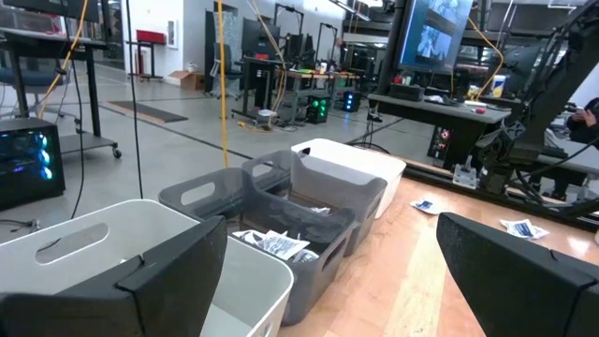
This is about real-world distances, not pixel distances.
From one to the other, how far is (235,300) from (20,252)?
16.6 cm

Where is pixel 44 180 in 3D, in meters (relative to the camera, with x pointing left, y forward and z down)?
(1.534, 1.783, 0.049)

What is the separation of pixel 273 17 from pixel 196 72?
5.588ft

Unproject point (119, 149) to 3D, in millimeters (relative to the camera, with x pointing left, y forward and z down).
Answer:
(1567, 2580, -194)

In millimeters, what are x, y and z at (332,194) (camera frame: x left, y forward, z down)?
(-52, 518, 38)

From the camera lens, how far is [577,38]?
492 millimetres

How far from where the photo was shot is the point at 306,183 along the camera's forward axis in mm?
539

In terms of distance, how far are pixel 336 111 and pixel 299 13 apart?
5.375 feet

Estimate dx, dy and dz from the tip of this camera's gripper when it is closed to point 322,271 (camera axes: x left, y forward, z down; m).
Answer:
(-0.009, 0.174, 0.075)

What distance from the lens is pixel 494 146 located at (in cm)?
63.9

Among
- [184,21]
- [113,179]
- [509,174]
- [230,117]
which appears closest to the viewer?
[509,174]

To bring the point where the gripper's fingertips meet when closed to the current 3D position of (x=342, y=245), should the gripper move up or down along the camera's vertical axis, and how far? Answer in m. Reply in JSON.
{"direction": "down", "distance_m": 0.058}

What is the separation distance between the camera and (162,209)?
289 millimetres

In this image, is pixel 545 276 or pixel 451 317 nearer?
pixel 545 276

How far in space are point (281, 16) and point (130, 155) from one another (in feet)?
10.07

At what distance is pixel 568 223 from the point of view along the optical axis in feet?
2.00

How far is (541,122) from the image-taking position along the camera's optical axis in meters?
0.57

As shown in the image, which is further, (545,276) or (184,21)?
(184,21)

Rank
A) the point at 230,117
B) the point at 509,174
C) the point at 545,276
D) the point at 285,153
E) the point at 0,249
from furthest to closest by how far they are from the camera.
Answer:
the point at 230,117
the point at 509,174
the point at 285,153
the point at 0,249
the point at 545,276

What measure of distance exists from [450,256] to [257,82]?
4.29 metres

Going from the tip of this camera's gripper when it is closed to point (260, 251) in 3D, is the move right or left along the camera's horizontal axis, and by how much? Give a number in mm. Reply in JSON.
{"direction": "left", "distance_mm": 45}

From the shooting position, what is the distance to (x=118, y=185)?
201.3 centimetres

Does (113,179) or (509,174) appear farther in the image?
(113,179)

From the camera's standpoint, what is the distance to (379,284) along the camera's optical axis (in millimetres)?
354

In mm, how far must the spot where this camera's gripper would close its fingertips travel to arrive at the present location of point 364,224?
306

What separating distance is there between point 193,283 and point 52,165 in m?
2.27

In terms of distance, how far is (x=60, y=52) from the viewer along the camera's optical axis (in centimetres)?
215.4
